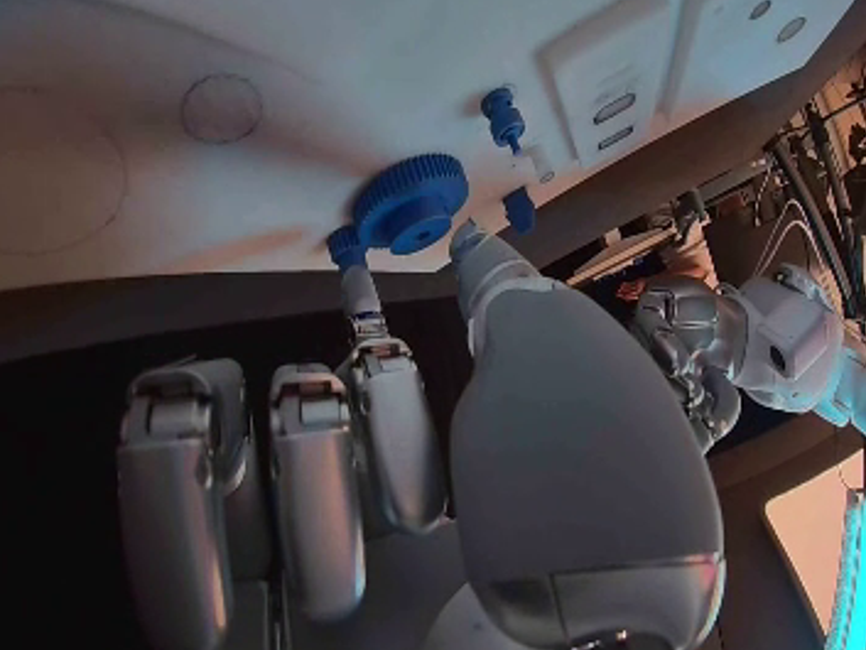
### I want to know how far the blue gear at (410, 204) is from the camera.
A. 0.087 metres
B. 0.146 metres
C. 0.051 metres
B

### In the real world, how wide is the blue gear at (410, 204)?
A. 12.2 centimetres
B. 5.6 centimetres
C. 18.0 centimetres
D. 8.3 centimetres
B

